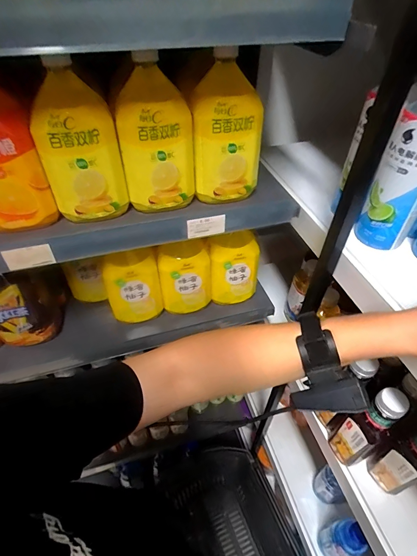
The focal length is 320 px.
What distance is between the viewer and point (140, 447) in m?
1.003

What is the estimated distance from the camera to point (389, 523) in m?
0.527

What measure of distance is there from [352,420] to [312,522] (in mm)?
573

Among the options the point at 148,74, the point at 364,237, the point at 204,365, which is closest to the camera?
the point at 204,365

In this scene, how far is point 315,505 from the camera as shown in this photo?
0.904 metres

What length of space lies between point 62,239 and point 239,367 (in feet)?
0.871

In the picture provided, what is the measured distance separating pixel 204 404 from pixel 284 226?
642 millimetres

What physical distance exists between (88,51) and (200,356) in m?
0.303

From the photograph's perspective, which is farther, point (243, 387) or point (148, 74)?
point (148, 74)

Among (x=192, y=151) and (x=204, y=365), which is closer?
(x=204, y=365)

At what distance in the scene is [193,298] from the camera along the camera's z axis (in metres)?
0.614

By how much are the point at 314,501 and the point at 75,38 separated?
1125 mm

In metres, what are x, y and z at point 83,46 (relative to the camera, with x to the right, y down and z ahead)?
(-0.105, -0.195, 0.272)

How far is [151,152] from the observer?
15.91 inches

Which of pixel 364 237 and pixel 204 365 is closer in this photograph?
pixel 204 365

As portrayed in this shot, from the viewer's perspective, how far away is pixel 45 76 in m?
0.363

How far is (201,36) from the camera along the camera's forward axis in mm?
281

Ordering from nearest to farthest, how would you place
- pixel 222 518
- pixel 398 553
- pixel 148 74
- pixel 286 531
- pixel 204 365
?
pixel 204 365 < pixel 148 74 < pixel 398 553 < pixel 286 531 < pixel 222 518

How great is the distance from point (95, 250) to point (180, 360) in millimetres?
196

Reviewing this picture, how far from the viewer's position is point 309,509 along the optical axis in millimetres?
901

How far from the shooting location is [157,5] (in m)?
0.256

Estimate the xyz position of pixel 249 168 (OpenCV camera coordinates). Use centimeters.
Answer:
(5.9, -15.5, 45.9)

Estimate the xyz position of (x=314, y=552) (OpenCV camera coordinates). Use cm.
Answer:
(28.0, 72.4, 85.2)
